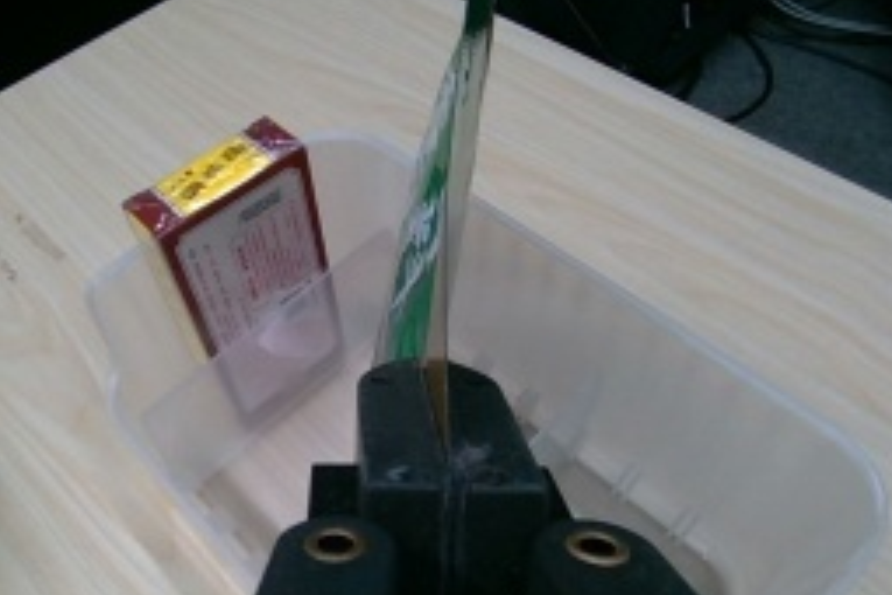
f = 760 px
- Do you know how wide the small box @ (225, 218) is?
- Best guess: 6.1 cm.
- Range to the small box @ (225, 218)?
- It's roughly 24.4 cm from the lens.
